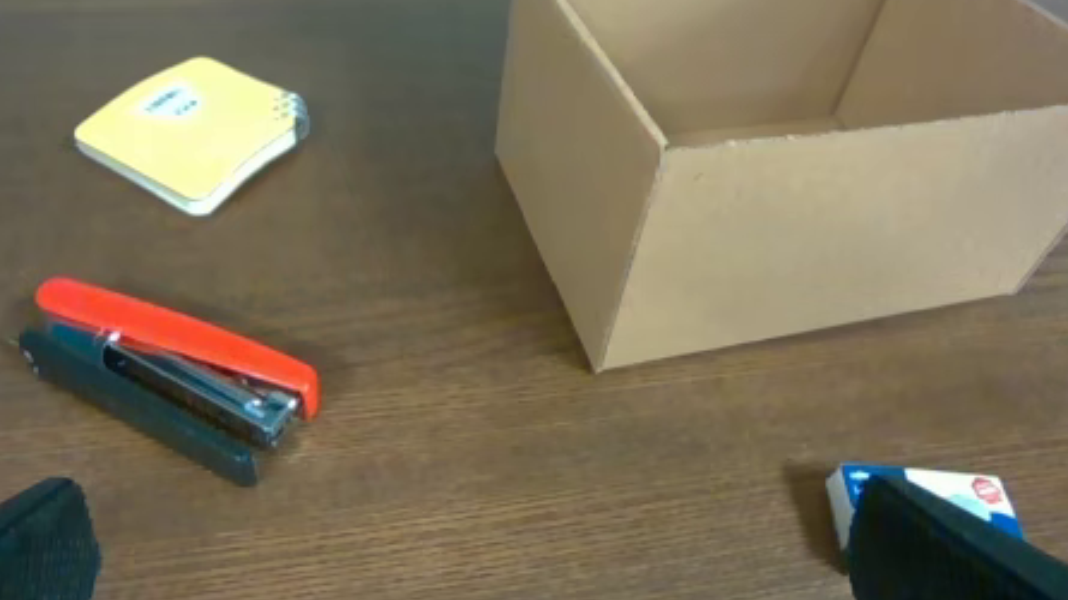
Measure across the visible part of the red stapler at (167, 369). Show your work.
True span ≈ 3.7 cm
Opposite edges: (140, 425), (192, 319)
Span in the image = √((192 - 140)² + (425 - 319)²) = 118 px
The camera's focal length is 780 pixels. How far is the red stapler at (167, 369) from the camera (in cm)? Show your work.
Depth = focal length × true span / span in the image = 780 × 3.7 / 118 = 24.5 cm
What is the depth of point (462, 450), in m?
0.258
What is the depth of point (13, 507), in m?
0.083
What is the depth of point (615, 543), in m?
0.239
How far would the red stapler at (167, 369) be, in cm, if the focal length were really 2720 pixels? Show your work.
Depth = focal length × true span / span in the image = 2720 × 3.7 / 118 = 85.3 cm
